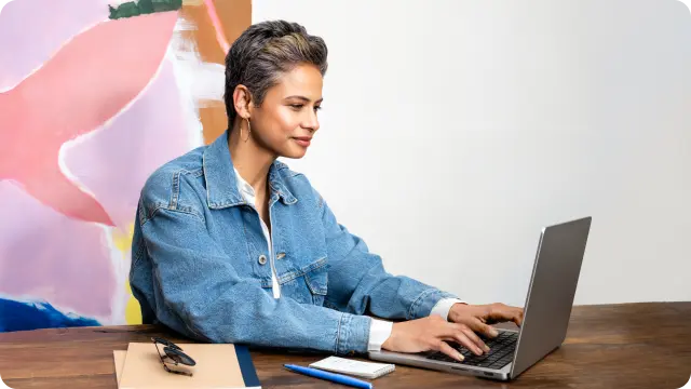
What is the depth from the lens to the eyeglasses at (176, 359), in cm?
151.6
